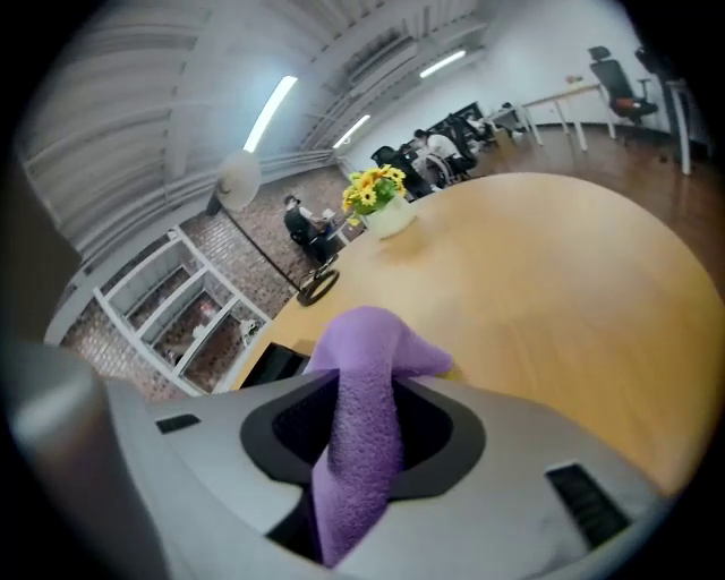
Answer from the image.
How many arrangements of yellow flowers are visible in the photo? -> One arrangement.
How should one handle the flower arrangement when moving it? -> One should hold it by its pale container and keep it upright, rather than pulling on the blooms.
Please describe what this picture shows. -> A fisheye view shows a gripper holding a soft purple item over a light wooden table, with an office-like room, shelving and seated people in the background.
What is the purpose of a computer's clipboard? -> It temporarily stores copied or cut data so that the data can be pasted elsewhere.
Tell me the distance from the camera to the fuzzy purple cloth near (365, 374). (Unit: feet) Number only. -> 0.3
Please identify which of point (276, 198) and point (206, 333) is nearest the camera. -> point (206, 333)
